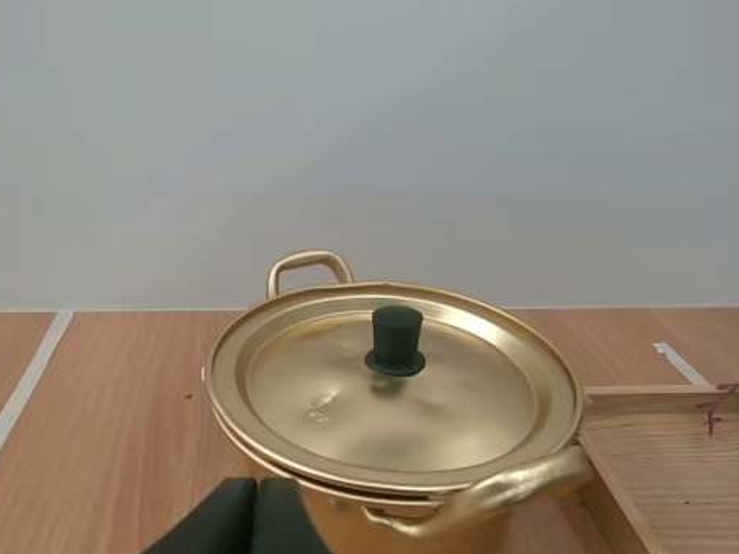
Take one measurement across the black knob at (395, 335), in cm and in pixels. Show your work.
Physical span ≈ 3.2 cm
Edge pixels: (395, 306), (395, 377)
Span in pixels = 377 - 306 = 71 px
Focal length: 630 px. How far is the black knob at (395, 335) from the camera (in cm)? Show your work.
Distance = focal length × physical span / span in pixels = 630 × 3.2 / 71 = 28.4 cm
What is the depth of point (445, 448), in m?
0.246
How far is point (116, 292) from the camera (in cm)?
47.8
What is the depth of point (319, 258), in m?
0.365
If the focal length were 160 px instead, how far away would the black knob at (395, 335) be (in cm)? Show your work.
Distance = focal length × physical span / span in pixels = 160 × 3.2 / 71 = 7.2 cm
